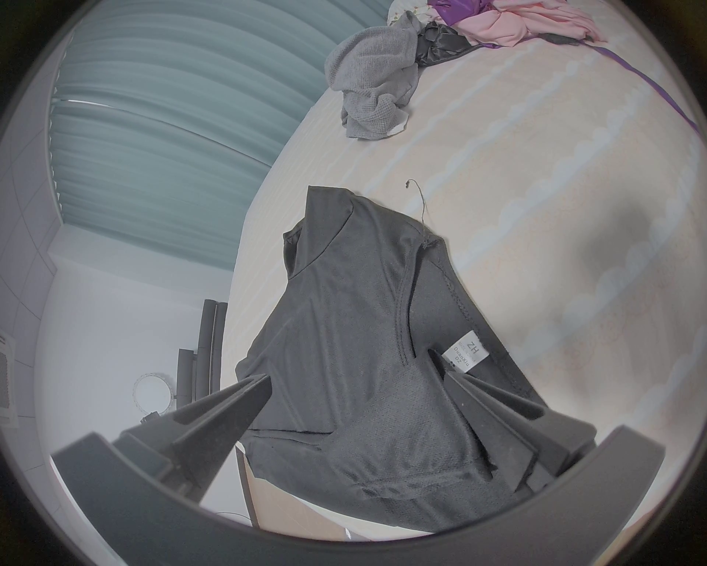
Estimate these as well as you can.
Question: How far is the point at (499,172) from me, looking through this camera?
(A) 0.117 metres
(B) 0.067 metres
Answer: (A) 0.117 metres

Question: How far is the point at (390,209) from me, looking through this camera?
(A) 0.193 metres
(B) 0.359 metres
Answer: (A) 0.193 metres

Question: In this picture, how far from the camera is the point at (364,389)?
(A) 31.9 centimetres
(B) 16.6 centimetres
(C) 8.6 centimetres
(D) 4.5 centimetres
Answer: (B) 16.6 centimetres

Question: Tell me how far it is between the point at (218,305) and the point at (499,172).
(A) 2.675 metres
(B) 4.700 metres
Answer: (A) 2.675 metres

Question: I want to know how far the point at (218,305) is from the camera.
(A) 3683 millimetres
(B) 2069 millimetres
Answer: (B) 2069 millimetres

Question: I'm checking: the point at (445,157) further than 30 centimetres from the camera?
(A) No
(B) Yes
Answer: (A) No

